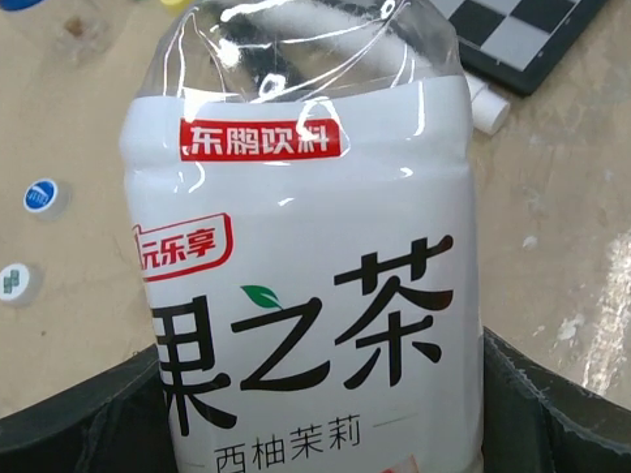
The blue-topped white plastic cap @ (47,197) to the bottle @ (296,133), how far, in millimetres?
around 385 mm
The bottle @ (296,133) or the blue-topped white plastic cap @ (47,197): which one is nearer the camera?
the bottle
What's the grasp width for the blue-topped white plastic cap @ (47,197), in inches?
around 1.3 in
